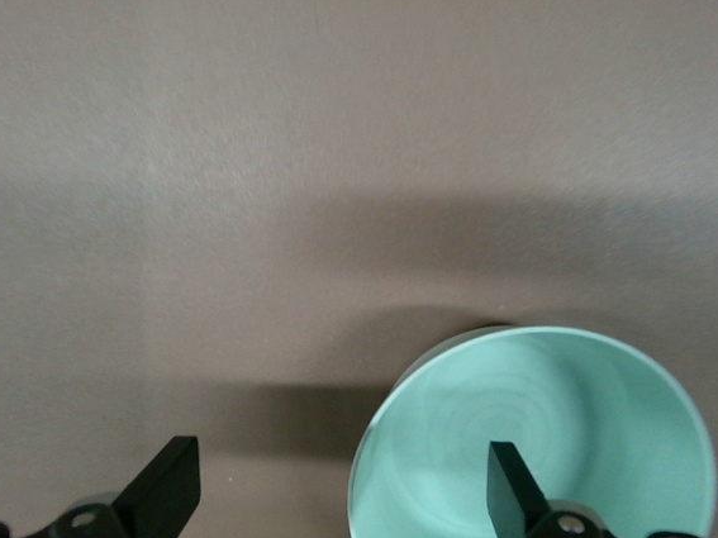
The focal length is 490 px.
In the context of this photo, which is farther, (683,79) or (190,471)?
(683,79)

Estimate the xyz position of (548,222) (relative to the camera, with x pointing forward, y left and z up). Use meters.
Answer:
(0.190, -0.074, 0.018)

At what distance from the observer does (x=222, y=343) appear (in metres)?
0.198

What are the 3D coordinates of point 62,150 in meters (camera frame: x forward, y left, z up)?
(0.189, 0.112, 0.045)

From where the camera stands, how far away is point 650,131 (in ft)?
0.605

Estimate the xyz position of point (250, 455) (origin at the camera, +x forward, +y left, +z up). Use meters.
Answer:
(0.205, 0.046, -0.078)

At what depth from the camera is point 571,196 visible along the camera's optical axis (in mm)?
188

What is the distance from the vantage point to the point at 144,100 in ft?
0.610

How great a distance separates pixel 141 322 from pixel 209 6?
0.122 meters

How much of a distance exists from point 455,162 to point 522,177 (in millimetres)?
27

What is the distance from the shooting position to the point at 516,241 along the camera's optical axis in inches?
7.52

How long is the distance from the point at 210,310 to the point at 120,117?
0.263ft

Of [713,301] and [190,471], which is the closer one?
[190,471]

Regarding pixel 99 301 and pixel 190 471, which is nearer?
pixel 190 471

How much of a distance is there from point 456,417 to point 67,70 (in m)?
0.200

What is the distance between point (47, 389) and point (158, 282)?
6.6 cm

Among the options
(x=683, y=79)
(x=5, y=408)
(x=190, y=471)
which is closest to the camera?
(x=190, y=471)

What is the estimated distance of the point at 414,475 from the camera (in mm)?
203

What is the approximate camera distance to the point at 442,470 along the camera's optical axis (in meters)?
0.203

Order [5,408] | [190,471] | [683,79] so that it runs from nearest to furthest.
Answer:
[190,471] → [683,79] → [5,408]

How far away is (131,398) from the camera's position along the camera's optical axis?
202 mm

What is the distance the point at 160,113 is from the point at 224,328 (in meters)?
0.085

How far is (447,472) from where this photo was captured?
203 millimetres
